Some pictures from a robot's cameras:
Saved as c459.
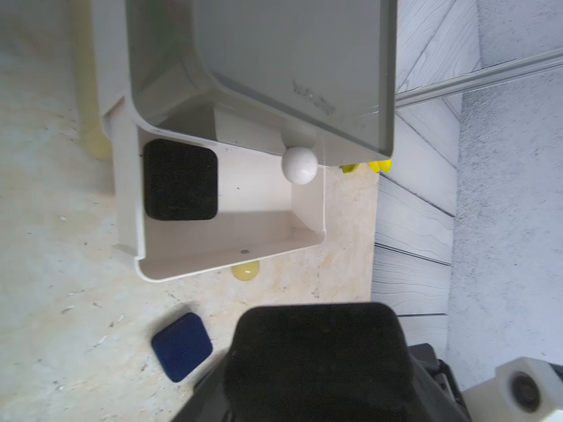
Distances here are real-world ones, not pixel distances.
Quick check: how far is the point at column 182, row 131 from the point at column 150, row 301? About 21.0 cm.
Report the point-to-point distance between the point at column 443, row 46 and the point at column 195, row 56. About 69.0 cm.
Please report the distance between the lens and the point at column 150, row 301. About 27.9 cm.
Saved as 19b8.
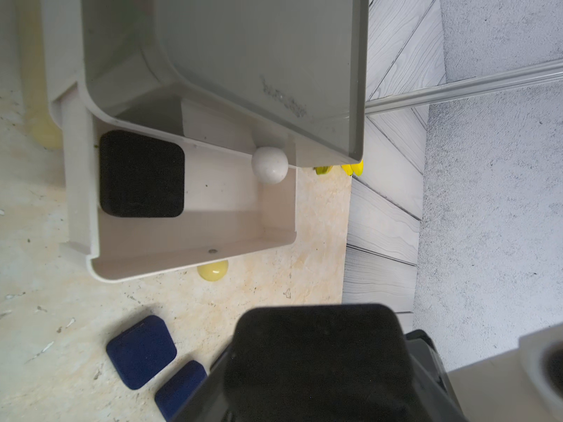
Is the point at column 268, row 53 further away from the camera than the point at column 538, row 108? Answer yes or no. No.
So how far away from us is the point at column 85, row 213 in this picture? About 14.9 cm.
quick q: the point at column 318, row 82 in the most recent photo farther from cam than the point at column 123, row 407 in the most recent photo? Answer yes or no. No.
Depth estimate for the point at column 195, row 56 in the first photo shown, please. About 8.9 cm.
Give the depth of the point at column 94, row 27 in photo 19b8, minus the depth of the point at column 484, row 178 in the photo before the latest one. -45.1 cm.
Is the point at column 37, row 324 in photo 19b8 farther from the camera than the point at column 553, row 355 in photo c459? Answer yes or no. No.
